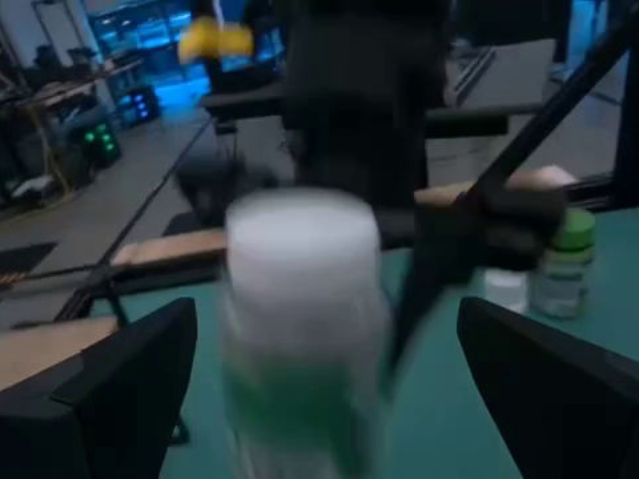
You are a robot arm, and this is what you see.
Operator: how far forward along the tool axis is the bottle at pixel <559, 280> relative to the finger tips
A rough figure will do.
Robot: Close to 25 cm.
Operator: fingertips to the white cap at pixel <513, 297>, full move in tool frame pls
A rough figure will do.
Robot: Shift 18 cm right, 11 cm down and 24 cm forward.
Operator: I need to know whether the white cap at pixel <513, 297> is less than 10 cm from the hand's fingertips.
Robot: no
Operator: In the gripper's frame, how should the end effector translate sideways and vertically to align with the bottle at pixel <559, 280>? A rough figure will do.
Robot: Aligning the claw with the bottle at pixel <559, 280> in the gripper frame takes 23 cm right and 11 cm down.
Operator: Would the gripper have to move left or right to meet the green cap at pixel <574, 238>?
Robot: Right, no doubt.
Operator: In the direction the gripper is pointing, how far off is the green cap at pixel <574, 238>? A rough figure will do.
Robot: 25 cm ahead.
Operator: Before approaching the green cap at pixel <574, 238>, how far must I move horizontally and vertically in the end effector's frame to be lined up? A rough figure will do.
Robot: You'd move 23 cm right and 6 cm down.
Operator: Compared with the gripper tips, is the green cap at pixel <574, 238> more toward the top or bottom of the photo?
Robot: The green cap at pixel <574, 238> is nearer the top of the photo than the gripper tips.
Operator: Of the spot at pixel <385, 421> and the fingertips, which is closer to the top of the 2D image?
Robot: The fingertips are closer to the top edge than the spot at pixel <385, 421>.
